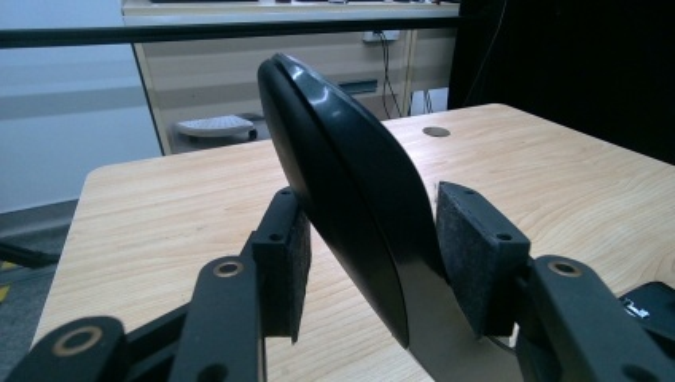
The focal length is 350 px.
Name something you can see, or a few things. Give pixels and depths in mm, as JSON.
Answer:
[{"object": "worktop", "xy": [159, 198], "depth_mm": 421}, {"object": "curved black top cover", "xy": [351, 198], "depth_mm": 71}]

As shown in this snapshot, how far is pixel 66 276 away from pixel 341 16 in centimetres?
121.5

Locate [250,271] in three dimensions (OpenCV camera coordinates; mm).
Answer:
(-17, 16, 67)

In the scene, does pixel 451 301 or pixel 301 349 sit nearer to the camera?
pixel 451 301

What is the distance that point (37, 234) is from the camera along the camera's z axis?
1.26 metres

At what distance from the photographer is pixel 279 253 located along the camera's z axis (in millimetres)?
72

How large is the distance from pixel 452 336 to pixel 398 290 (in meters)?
0.02

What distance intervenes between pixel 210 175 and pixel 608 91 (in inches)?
52.49

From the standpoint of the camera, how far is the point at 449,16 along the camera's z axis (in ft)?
4.43

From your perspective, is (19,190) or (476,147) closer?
(476,147)

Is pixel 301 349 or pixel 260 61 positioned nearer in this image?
pixel 301 349

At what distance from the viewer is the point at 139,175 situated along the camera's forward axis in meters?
0.47

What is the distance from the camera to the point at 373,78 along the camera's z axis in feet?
5.42

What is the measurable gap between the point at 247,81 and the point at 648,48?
4.539ft

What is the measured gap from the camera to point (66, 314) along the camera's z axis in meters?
0.28

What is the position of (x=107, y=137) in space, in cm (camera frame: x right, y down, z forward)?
(-83.6, -18.9, 124.9)

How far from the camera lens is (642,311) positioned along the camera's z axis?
0.885 feet

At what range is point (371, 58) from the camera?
5.240 feet
